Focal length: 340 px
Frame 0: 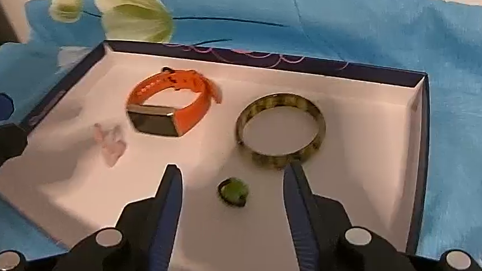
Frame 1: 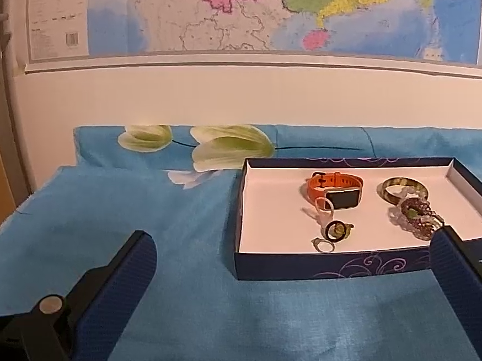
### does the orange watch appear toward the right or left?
Right.

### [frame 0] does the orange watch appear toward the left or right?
Left.

